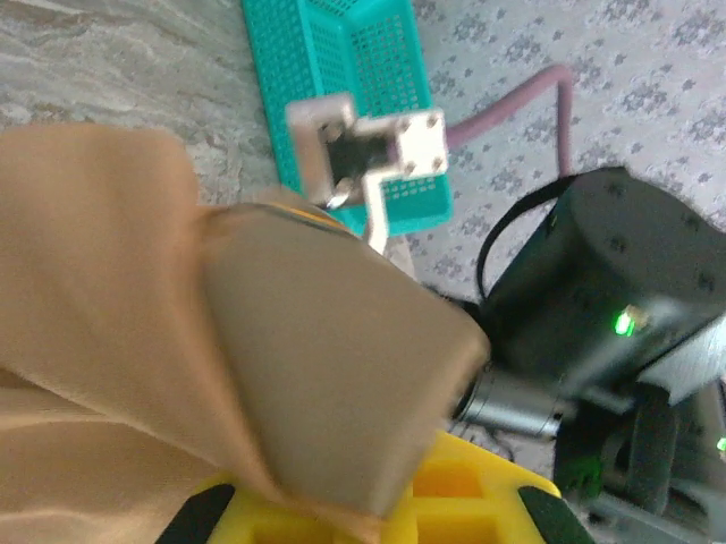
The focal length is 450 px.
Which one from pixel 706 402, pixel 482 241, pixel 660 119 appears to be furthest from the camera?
pixel 482 241

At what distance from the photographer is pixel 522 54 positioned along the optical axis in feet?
2.039

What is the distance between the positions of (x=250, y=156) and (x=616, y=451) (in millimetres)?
426

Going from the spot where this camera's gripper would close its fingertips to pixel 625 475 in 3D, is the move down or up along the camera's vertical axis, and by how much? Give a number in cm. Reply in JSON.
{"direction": "down", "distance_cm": 4.2}

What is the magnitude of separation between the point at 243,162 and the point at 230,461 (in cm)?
44.2

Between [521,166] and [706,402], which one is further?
[521,166]

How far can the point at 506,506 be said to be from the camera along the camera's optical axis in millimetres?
58

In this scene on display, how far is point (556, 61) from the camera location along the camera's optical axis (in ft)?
1.975

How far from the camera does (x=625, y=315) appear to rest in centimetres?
13.1

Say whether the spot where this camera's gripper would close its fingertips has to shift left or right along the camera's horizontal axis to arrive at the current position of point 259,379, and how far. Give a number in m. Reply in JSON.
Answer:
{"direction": "left", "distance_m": 0.018}

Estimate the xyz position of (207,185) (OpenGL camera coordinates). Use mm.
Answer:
(-156, 84, -427)

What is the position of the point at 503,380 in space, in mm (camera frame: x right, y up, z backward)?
(53, -43, -176)

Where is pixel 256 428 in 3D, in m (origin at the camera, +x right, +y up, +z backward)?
(-0.017, -0.024, -0.067)

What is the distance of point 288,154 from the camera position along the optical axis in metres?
0.486

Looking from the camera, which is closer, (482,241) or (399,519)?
(399,519)

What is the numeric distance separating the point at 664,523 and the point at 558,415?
0.052 metres

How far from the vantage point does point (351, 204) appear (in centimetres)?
16.2

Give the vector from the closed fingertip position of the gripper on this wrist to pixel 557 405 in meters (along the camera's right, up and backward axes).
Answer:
(0.076, -0.019, -0.089)

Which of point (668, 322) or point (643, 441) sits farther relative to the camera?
point (643, 441)

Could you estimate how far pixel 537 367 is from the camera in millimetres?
161

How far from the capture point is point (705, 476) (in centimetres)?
17.1

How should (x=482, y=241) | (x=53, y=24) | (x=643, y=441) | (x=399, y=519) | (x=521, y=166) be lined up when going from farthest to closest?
1. (x=482, y=241)
2. (x=521, y=166)
3. (x=53, y=24)
4. (x=643, y=441)
5. (x=399, y=519)

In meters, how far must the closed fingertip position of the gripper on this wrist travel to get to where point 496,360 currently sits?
0.096

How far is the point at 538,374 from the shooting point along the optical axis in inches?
6.44

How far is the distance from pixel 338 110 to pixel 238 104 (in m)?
0.372

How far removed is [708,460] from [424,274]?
2.037 ft

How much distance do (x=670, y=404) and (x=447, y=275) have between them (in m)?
0.611
